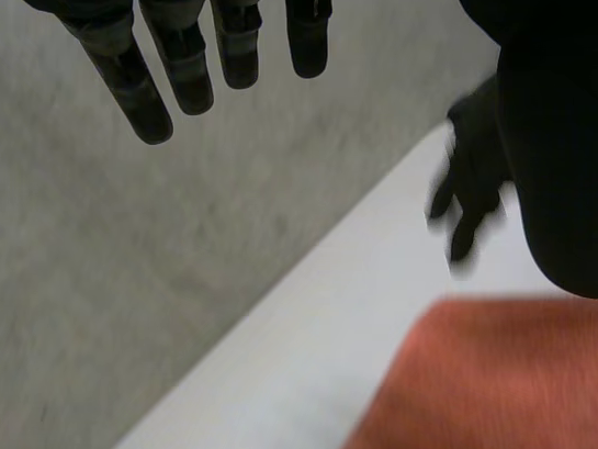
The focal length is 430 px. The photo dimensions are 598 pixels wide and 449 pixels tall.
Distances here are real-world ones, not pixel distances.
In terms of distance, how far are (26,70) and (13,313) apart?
1.031 ft

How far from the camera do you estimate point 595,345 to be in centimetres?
26.4

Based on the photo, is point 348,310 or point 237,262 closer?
point 348,310

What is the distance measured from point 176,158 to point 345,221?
0.310 m

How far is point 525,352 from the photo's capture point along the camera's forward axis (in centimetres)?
28.6

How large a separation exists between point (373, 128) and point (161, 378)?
58.8 cm

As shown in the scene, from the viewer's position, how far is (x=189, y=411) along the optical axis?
537 millimetres

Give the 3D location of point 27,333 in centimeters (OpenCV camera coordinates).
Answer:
(-34.4, 13.8, 55.8)

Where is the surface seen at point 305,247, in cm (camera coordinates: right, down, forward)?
(1.2, 4.1, 76.3)

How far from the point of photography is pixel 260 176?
2.399ft

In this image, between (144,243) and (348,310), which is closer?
(348,310)

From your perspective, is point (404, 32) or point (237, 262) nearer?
point (237, 262)

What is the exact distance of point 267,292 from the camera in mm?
721

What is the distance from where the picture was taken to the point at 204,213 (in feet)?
2.232

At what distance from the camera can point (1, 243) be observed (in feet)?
1.814

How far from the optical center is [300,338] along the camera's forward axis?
51.2cm

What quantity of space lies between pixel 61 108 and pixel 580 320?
641 mm

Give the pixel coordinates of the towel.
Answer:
[517, 404]
